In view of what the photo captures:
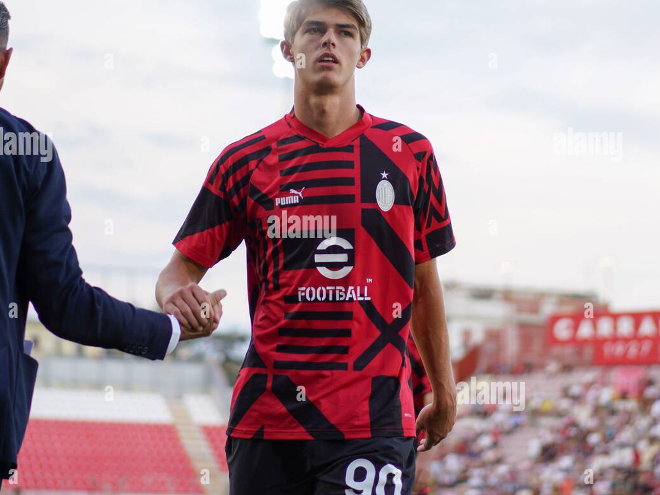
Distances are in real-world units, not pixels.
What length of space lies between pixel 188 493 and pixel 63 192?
2179 centimetres

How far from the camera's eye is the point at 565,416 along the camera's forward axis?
89.4ft

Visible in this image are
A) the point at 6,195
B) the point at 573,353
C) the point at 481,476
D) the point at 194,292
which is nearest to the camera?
the point at 6,195

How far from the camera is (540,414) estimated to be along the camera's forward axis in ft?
93.0

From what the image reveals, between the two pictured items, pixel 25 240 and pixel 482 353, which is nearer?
pixel 25 240

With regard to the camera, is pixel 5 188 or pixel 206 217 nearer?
pixel 5 188

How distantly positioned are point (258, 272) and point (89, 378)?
87.8 feet

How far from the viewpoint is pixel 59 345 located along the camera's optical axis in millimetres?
32480

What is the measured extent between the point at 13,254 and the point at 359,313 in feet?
3.95

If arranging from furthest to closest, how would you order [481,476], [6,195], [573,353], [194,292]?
[573,353] > [481,476] > [194,292] > [6,195]

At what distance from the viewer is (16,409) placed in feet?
8.49

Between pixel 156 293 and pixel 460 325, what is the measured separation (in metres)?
32.8

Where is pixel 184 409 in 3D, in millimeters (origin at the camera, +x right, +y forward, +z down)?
(-4214, 28766, 4697)

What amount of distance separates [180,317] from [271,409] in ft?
1.50

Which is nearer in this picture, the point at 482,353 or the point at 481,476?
the point at 481,476

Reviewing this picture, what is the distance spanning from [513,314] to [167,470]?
15841mm

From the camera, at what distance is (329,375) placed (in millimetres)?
3276

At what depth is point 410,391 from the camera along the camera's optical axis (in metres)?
3.50

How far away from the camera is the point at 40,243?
265 cm

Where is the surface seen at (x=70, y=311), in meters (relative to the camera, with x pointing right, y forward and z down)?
(-0.71, 2.71, 0.18)

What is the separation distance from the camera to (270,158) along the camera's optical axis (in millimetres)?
3616

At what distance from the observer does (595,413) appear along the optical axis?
2627cm

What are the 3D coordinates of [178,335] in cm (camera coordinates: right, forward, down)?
(-46, 303, 27)
